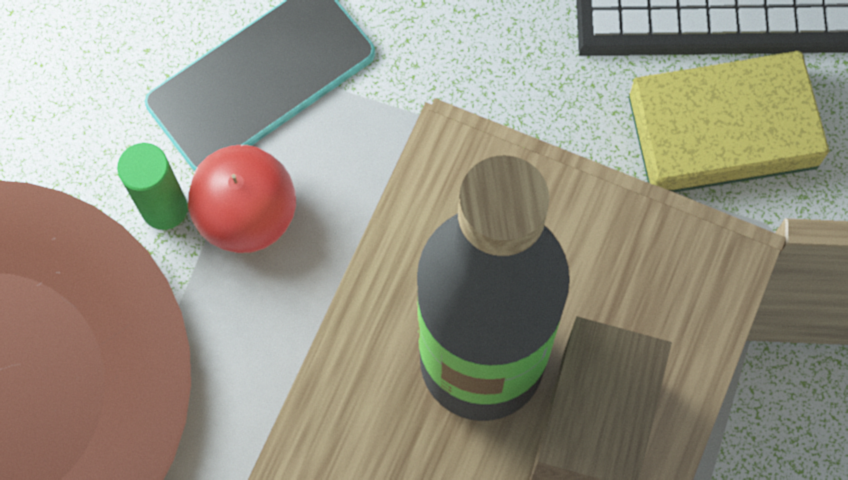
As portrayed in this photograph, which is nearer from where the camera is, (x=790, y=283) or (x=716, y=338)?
(x=716, y=338)

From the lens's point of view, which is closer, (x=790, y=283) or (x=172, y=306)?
(x=790, y=283)

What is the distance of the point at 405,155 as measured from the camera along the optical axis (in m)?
0.743

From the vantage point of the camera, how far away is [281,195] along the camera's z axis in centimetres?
88.9

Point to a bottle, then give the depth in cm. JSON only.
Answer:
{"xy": [491, 293], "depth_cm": 54.0}

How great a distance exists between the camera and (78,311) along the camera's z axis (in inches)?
36.03

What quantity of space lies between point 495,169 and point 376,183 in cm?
45.4

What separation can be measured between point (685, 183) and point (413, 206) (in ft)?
0.840

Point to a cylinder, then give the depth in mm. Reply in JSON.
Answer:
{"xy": [152, 185], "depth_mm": 864}

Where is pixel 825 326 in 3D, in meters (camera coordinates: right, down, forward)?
(0.236, 0.051, 0.868)

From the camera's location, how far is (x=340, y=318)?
71.7 cm

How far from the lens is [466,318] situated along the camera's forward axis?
557 millimetres

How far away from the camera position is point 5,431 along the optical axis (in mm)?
892

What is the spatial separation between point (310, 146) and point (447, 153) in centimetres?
22.6

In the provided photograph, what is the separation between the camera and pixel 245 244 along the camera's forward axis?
0.892 meters

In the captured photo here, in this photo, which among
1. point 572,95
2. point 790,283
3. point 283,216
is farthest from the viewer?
point 572,95

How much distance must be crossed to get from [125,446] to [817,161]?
461mm

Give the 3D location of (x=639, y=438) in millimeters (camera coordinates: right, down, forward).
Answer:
(92, 85, 632)

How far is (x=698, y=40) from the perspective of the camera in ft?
3.146
